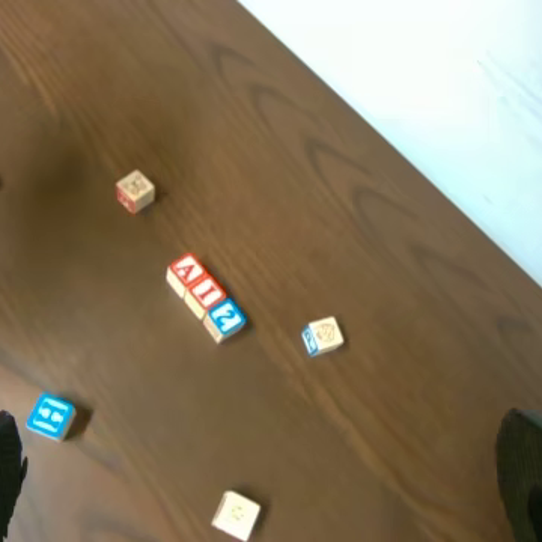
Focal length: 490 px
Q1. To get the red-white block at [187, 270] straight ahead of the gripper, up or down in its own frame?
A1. down

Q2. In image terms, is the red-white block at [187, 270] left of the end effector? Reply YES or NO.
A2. YES

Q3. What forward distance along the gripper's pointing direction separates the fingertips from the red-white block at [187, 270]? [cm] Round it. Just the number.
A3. 39

